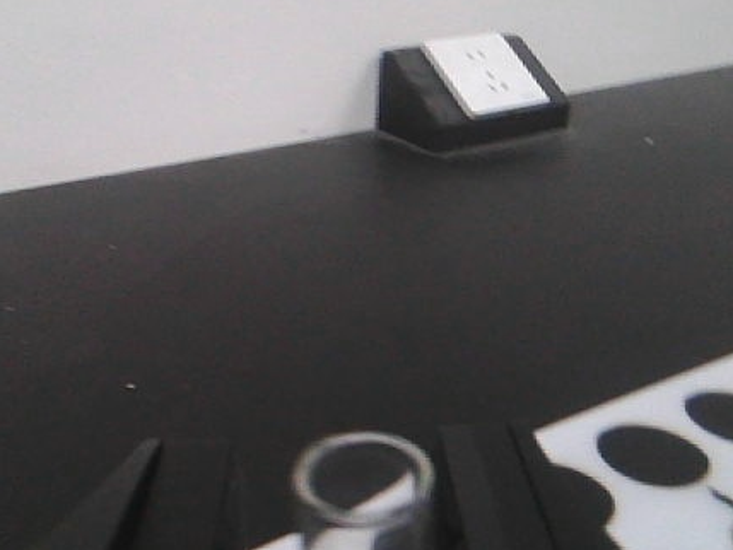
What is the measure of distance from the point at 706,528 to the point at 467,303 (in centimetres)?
28.8

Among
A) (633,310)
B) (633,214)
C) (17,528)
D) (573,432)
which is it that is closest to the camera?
(573,432)

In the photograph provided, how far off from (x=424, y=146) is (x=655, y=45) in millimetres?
374

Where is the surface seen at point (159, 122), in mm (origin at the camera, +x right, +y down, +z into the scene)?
(-154, -114, 626)

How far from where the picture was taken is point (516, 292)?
0.465 meters

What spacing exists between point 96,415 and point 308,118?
15.84 inches

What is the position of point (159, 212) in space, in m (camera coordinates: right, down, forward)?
(-0.137, -0.041, 0.554)

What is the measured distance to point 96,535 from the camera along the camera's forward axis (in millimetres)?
87

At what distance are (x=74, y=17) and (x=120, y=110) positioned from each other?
0.071m

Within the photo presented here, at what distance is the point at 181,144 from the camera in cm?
64.3

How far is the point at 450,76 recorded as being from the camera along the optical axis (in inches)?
27.54

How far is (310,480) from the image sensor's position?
0.096m

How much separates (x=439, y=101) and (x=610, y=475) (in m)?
0.535

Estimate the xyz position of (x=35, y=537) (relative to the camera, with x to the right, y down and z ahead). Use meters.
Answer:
(-0.114, 0.090, 0.288)

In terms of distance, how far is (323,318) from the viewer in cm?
43.2

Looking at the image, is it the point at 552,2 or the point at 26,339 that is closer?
the point at 26,339

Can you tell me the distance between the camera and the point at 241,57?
0.644m

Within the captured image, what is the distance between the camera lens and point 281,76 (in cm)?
66.9

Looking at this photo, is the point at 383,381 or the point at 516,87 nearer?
the point at 383,381

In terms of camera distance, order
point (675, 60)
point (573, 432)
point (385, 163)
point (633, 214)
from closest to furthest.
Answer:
1. point (573, 432)
2. point (633, 214)
3. point (385, 163)
4. point (675, 60)

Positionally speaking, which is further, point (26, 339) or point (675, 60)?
point (675, 60)

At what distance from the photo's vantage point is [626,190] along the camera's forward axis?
24.21 inches

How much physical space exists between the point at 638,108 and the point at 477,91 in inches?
8.01
